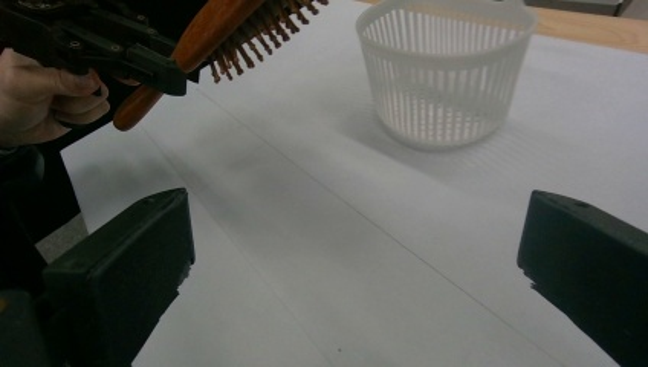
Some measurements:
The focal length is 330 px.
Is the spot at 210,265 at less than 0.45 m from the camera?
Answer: yes
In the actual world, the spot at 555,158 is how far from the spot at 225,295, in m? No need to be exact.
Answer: 0.28 m
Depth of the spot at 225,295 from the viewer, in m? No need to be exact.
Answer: 0.25 m
